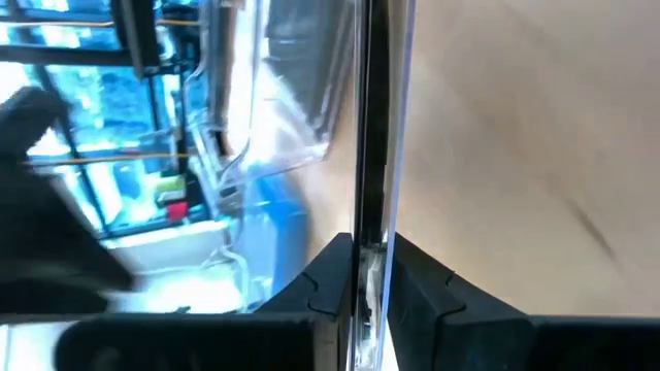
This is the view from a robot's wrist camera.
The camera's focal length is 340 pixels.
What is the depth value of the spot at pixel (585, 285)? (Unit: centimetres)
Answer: 14.7
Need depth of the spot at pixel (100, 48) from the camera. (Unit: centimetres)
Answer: 91.9
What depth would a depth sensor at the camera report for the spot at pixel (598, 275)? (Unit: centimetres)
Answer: 14.2
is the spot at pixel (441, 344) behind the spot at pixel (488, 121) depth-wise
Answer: no
